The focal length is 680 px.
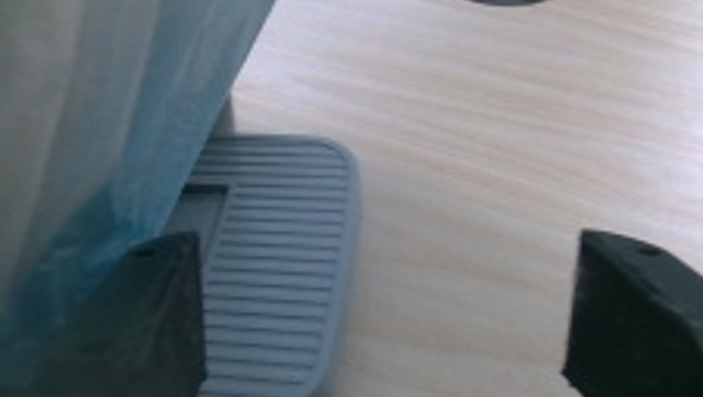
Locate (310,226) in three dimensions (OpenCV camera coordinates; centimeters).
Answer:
(-0.9, 0.7, 15.4)

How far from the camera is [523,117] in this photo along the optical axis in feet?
0.663

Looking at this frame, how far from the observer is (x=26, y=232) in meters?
0.087

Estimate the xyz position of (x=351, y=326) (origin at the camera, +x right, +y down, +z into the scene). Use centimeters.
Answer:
(0.0, 2.9, 15.2)

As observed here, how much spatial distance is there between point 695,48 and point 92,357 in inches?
8.56

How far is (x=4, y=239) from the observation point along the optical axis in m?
0.084

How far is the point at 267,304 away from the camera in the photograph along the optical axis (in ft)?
0.413

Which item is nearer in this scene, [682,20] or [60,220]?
[60,220]

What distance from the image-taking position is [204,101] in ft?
0.441

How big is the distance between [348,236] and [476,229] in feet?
0.127

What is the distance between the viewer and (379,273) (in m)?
0.163

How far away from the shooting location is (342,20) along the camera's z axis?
9.36 inches

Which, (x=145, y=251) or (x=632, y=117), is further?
(x=632, y=117)

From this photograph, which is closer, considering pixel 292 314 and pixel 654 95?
pixel 292 314

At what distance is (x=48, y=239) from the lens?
9.1cm

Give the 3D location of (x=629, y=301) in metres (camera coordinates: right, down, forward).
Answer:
(0.035, 0.013, 0.086)

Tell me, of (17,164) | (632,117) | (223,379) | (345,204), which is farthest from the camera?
(632,117)

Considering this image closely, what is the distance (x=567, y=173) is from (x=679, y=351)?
0.373ft

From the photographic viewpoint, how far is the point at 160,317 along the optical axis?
0.265ft

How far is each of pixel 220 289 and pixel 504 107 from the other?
111 mm

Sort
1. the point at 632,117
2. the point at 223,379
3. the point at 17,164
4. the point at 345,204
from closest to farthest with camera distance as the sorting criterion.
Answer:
the point at 17,164
the point at 223,379
the point at 345,204
the point at 632,117

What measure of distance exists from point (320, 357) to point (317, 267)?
27 mm

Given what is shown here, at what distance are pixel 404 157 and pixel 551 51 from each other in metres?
0.071
